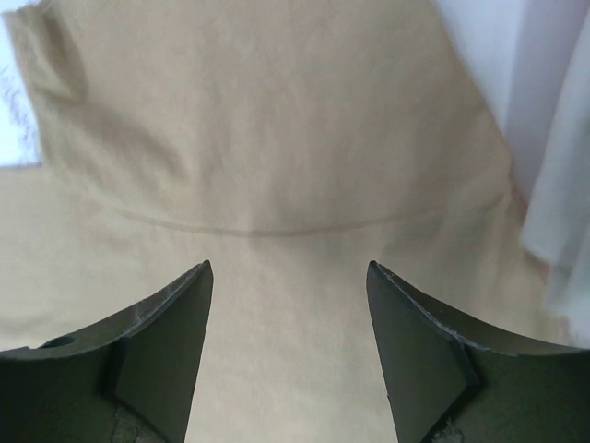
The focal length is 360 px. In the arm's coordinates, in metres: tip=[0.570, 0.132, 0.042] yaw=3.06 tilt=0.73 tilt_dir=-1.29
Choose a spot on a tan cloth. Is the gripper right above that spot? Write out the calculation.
Tan cloth: at (291, 142)
Spot straight below the gripper: (304, 257)
Offset right in the image ≈ -0.005 m
Offset up in the image ≈ 0.053 m
Image right, in the arm's axes = (cos(yaw), sin(yaw)) = (cos(3.06), sin(3.06)) = (-0.997, 0.082)
Image up, in the arm's axes = (-sin(yaw), cos(yaw)) = (-0.082, -0.997)
Move = offset right × image right + offset up × image up = -0.005 × (-0.997, 0.082) + 0.053 × (-0.082, -0.997) = (0.001, -0.053) m
New position = tip + move = (0.570, 0.132) + (0.001, -0.053) = (0.571, 0.079) m
Distance to move = √(0.001² + (-0.053)²) = 0.053 m
Lined up (within 0.02 m)? 0.053 ≥ 0.02, so no
